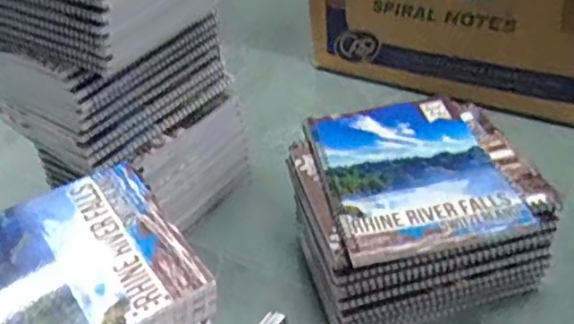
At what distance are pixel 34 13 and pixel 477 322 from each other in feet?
1.601

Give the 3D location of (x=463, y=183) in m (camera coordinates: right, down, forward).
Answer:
(0.151, 0.018, 0.521)

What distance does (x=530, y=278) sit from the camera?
1.834 feet

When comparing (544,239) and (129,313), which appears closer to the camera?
(129,313)

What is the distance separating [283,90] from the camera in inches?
38.94

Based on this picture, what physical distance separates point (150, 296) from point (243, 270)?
303 mm

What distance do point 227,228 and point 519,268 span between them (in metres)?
0.308

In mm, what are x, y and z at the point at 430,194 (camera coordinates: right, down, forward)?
(121, 28, 514)

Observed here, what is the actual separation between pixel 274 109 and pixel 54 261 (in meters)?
0.580

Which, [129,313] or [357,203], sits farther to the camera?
[357,203]

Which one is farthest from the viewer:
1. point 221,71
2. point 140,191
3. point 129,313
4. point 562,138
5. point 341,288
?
point 562,138

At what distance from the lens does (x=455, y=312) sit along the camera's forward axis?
56.1 cm

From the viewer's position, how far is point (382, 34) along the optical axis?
86.6 centimetres

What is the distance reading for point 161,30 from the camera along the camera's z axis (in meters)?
0.608

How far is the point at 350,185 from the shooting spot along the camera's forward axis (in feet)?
1.738

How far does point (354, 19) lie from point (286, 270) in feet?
1.364

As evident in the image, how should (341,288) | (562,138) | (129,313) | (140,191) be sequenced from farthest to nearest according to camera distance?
(562,138), (341,288), (140,191), (129,313)

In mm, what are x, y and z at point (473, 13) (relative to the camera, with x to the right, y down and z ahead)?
(235, -187, 767)

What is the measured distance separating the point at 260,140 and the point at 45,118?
12.32 inches

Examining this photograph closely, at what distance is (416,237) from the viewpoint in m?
0.473

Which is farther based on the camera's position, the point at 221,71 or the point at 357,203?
the point at 221,71

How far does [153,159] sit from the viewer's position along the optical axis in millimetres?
608

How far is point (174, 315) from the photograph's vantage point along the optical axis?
340 millimetres
